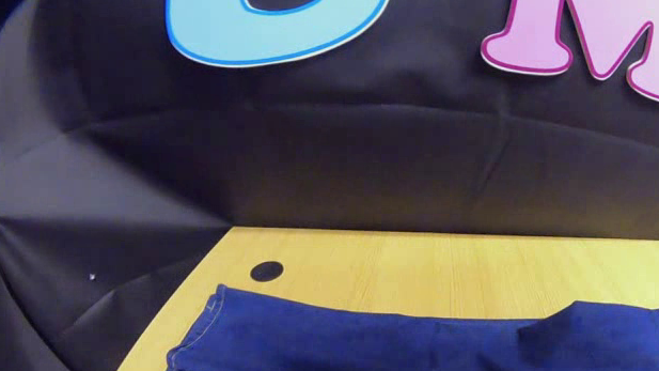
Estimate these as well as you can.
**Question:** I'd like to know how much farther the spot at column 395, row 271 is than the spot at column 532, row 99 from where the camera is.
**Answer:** It's 11.9 centimetres deeper.

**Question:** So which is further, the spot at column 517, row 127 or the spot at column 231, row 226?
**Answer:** The spot at column 231, row 226, it's more distant.

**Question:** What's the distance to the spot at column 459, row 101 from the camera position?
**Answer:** Somewhere near 39.9 centimetres.

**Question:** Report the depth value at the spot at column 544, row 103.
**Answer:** 36.6 centimetres, roughly.

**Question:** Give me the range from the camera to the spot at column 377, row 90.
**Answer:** Estimated at 41.3 centimetres.

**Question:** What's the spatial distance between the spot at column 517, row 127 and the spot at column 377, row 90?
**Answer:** About 19.2 centimetres, straight-line.

